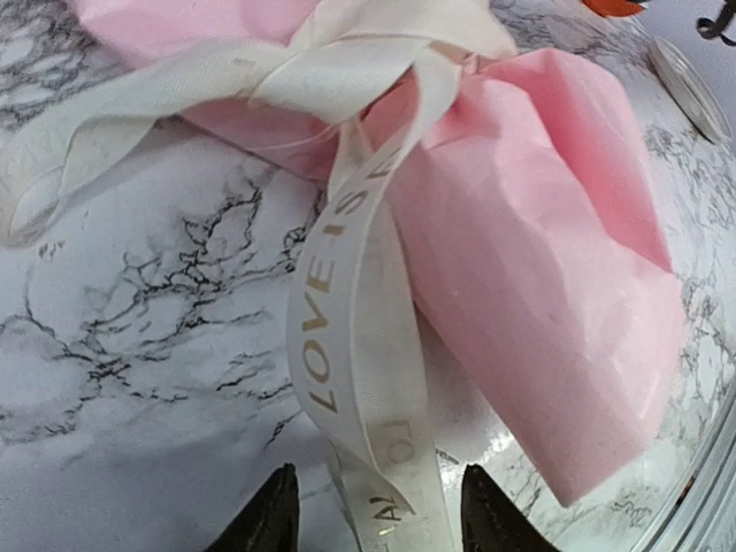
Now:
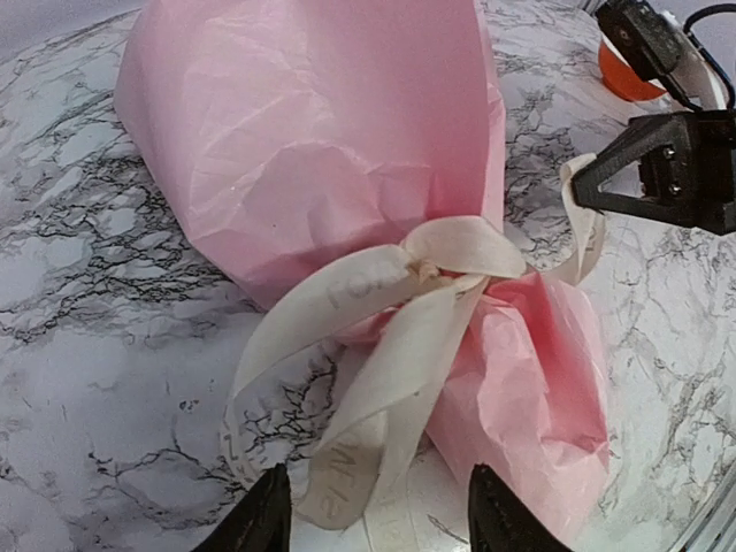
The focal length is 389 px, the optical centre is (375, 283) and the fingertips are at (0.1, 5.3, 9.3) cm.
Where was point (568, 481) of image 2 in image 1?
[651, 307]
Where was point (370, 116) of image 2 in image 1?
out of view
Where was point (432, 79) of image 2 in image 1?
out of view
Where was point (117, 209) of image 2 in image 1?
[14, 41]
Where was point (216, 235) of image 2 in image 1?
[114, 15]
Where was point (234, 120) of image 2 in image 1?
out of view
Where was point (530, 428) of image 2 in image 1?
[585, 216]
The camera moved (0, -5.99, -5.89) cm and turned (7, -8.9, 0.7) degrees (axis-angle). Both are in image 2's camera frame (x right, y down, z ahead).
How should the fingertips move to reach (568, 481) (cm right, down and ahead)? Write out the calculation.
Match in image 1: (651, 307)
Lens distortion: significant, but it mostly cancels in the depth
Corrected for the turn = (651, 307) rotated by (-7, 8.9, -0.7) degrees = (760, 358)
Shift in x = 760 - 568 = 192 px
Pixels from centre = 760 - 375 = 385 px
Depth = (focal length * move right - pixels from centre * move ahead) / shift = (389 * 0 - 385 * (-5.89)) / 192 = (0 - (-2267.65)) / 192 = 2267.65 / 192 = 11.8 cm
Right of the camera: about 7.1 cm
Down from the camera: about 7.2 cm
Offset = (right, down, depth) - fingertips = (7.1, 7.2, 11.8) - (0.1, 5.3, 9.3) = (7.0, 1.9, 2.5) cm
Would the fingertips close on that exact spot? no
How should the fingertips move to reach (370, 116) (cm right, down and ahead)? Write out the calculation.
Match in image 1: out of view, so can't triangulate
Depth: about 18.5 cm
Right of the camera: about -0.2 cm
Down from the camera: about -8.5 cm
Offset = (right, down, depth) - fingertips = (-0.2, -8.5, 18.5) - (0.1, 5.3, 9.3) = (-0.3, -13.8, 9.2) cm
Would the fingertips close on that exact spot? no
